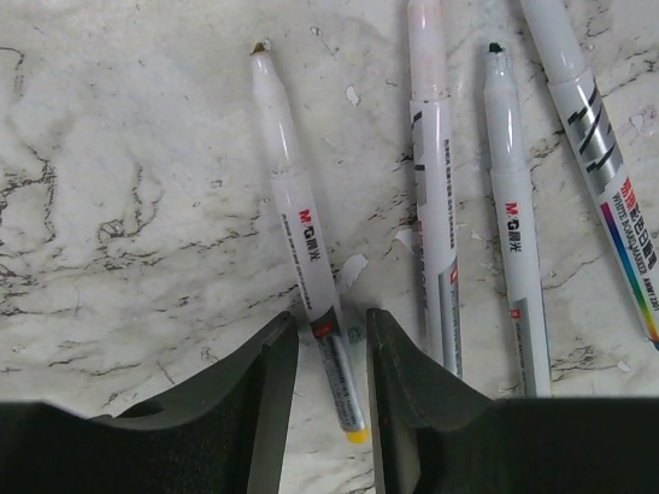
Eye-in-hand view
[request] Estimate how far from the lens pixel (364, 233) is. (in mm) Roughly is fine.
[reply] 137 millimeters
[request] Estimate how far from the lens pixel (539, 275) is. (in mm) Roughly is fine.
[reply] 134 millimeters
[request] Estimate how far from the lens pixel (168, 233) is. (in mm) Roughly is fine.
[reply] 137 millimeters
